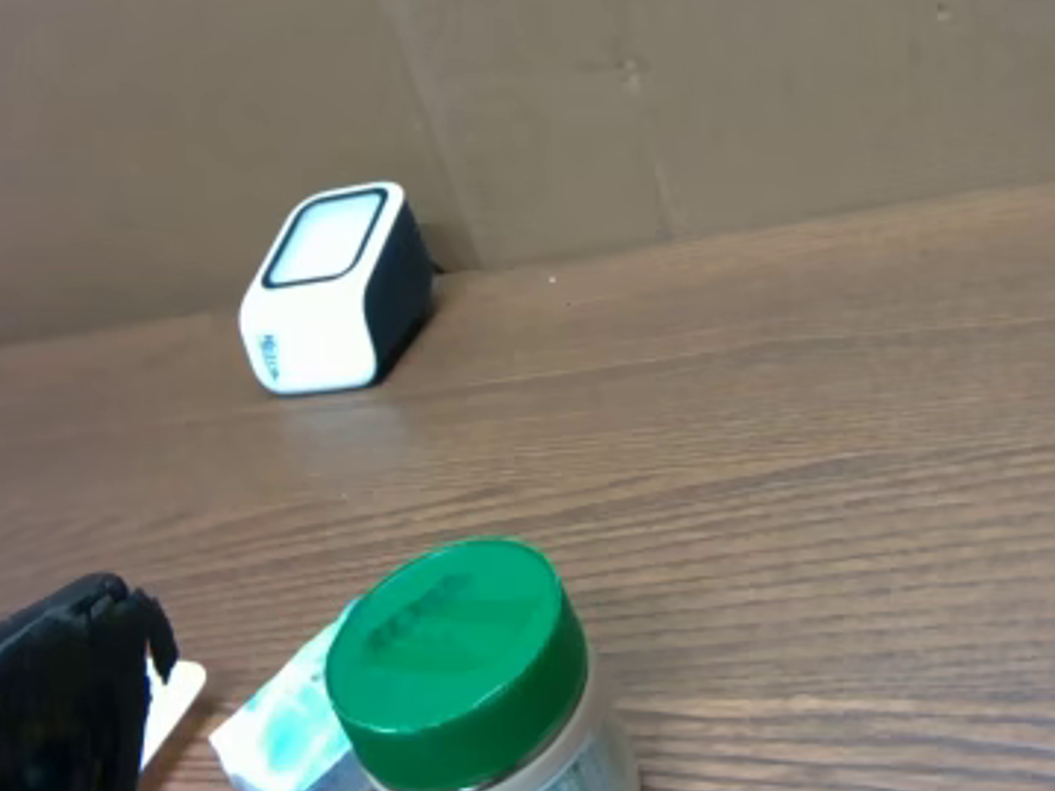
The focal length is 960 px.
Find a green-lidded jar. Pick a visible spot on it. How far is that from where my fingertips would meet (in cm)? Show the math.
Where the fingertips would meet: at (644, 628), depth ≈ 9.5 cm
Green-lidded jar: at (468, 698), depth ≈ 22.8 cm
Forward = object depth − fingertip depth = 22.8 − 9.5 = 13.3 cm
Right of the fingertips ≈ -4.2 cm
Down from the fingertips ≈ 6.6 cm
Distance = √(forward² + right² + down²) = √(13.3² + (-4.2)² + 6.6²) = 15.4 cm
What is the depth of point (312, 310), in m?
0.568
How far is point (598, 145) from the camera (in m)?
0.647
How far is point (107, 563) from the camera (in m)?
0.480
